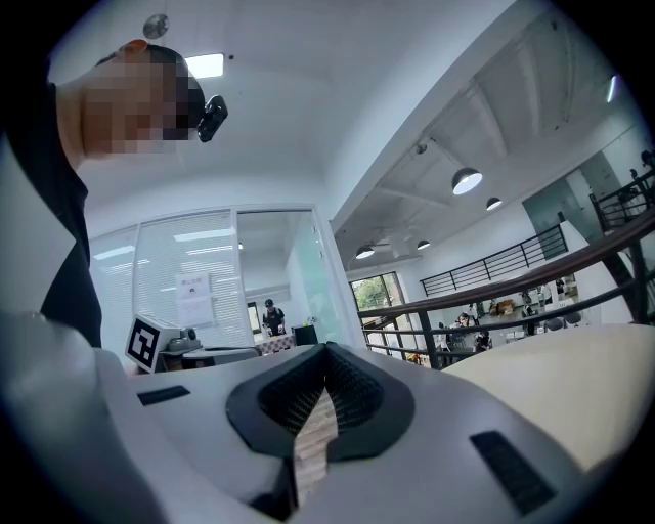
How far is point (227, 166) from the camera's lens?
1.593 m

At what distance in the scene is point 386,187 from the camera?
11.702 ft

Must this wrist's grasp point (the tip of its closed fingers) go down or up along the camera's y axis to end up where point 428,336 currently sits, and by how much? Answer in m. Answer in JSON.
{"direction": "down", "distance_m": 0.488}

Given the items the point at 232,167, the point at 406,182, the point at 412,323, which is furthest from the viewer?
the point at 412,323

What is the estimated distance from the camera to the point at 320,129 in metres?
1.776

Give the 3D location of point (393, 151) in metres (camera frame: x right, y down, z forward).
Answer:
(0.525, -0.907, 1.036)

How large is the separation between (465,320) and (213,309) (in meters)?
9.971

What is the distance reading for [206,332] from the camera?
105.4 centimetres

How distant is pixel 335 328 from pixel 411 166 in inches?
153.87

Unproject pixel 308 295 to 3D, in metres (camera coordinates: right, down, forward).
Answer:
(-0.303, 0.476, 2.337)

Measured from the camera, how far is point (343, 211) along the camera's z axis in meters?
1.736

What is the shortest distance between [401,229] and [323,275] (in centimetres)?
509.0

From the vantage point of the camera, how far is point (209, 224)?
1.324 m

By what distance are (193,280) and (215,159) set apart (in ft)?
5.345

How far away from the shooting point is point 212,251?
126.9 cm

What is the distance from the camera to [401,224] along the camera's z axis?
5.604 meters

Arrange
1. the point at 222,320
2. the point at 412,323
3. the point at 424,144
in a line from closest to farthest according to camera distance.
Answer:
1. the point at 222,320
2. the point at 424,144
3. the point at 412,323

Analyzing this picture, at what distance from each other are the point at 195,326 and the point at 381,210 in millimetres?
5037

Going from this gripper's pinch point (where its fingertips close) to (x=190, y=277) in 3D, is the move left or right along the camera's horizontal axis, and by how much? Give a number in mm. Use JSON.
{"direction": "left", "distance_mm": 1229}

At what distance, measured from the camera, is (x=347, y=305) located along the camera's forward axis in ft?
5.263

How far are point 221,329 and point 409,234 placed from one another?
219.56 inches

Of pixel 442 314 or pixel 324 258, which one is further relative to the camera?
pixel 442 314

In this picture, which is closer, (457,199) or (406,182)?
(406,182)

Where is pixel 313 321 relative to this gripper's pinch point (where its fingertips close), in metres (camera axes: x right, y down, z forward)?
(-0.223, 0.853, 2.239)

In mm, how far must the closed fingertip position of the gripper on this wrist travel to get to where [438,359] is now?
1356

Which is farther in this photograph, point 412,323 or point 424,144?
point 412,323

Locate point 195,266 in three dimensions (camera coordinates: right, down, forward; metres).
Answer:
(-1.214, 0.021, 1.169)
